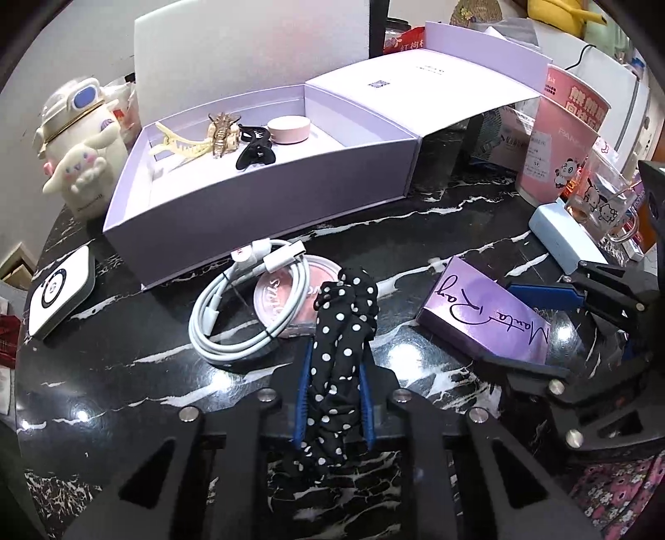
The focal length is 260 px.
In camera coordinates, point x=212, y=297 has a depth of 13 cm.
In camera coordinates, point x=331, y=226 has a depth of 18 cm.
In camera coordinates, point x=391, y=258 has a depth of 17 cm.
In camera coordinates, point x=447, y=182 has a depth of 23 cm.
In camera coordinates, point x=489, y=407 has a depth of 11 cm.
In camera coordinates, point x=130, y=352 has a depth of 12 cm.
